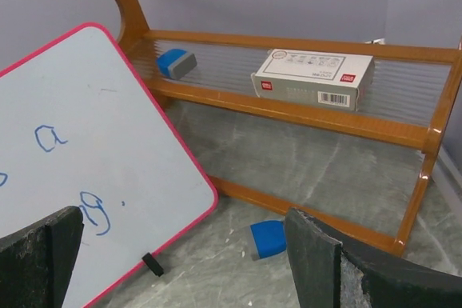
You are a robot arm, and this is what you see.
Question: As the camera sees it, how much left or right, up or down, and forward or back does the blue-and-grey eraser at (177, 62) need to travel to get to the whiteboard at (54, 138)?
a. left: 15.0 cm, up: 11.2 cm and back: 5.4 cm
b. right: 15.0 cm, down: 11.2 cm and back: 5.4 cm
c. left: 15.0 cm, down: 11.2 cm and back: 5.4 cm
d. right: 15.0 cm, up: 11.2 cm and back: 5.4 cm
Answer: c.

Question: Is the 2 cm opening of the gripper wide enough for the blue-and-grey eraser at (177, 62)?
a. Yes
b. No
Answer: b.

Question: in this photo, which way does the blue eraser at (268, 243) have to slide to end up at the blue-and-grey eraser at (177, 62): right or left?
a. right
b. left
Answer: b.

Question: The whiteboard at (54, 138) doesn't move. Which direction in the frame, up or down, does the blue eraser at (268, 243) have to travel to reach it?
a. down
b. up
Answer: b.

